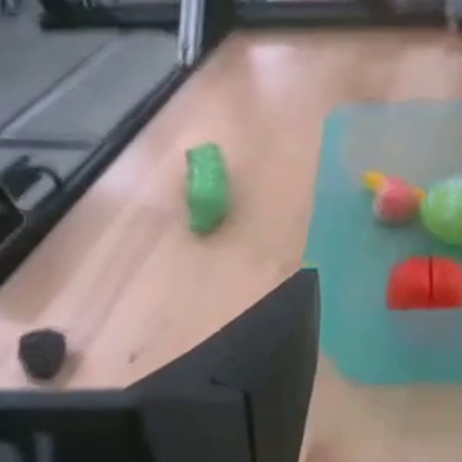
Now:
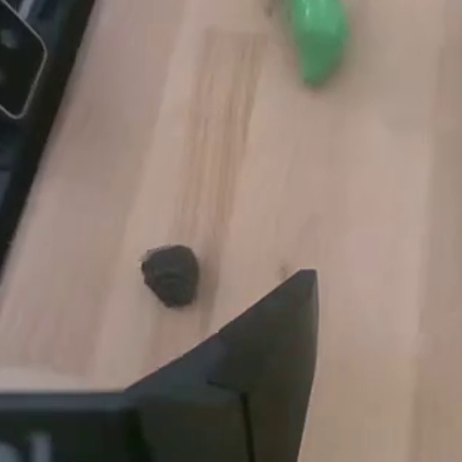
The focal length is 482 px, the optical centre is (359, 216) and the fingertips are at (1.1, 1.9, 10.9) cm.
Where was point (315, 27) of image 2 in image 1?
[200, 195]
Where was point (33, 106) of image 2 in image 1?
[3, 253]
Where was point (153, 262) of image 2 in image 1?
[27, 341]
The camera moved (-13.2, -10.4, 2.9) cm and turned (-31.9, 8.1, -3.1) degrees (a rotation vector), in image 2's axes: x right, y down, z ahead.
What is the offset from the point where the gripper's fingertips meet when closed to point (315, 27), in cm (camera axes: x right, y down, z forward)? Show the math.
Match in image 1: (200, 195)
Lens distortion: small
Corrected for the turn = (200, 195) rotated by (31.9, -8.1, 3.1) degrees = (82, -143)
Shift in x = 82 - 315 = -233 px
Pixels from centre = 82 - 359 = -277 px
Depth = (focal length * move right - pixels from centre * move ahead) / shift = (482 * (-13.2) - (-277) * 2.9) / (-233) = (-6362.4 - (-803.3)) / (-233) = -5559.1 / (-233) = 23.9 cm
Right of the camera = (x - centre x) * depth / focal length = (315 - 359) * 23.9 / 482 = -2.2 cm
Down from the camera = (y - centre y) * depth / focal length = (27 - 216) * 23.9 / 482 = -9.4 cm
From the fingertips = (right, down, depth) - fingertips = (-2.2, -9.4, 23.9) - (1.1, 1.9, 10.9) = (-3.3, -11.3, 13.0) cm
Between the fingers? no
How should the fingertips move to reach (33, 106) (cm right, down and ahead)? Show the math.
Match in image 1: (3, 253)
Lens distortion: small
Corrected for the turn = (3, 253) rotated by (31.9, -8.1, 3.1) degrees = (-177, -81)
Shift in x = -177 - 33 = -210 px
Pixels from centre = -177 - 359 = -536 px
Depth = (focal length * move right - pixels from centre * move ahead) / shift = (482 * (-13.2) - (-536) * 2.9) / (-210) = (-6362.4 - (-1554.4)) / (-210) = -4808 / (-210) = 22.9 cm
Right of the camera ≈ -15.7 cm
Down from the camera ≈ -5.3 cm
From the fingertips = (right, down, depth) - fingertips = (-15.7, -5.3, 22.9) - (1.1, 1.9, 10.9) = (-16.8, -7.2, 12.0) cm
Between the fingers? no
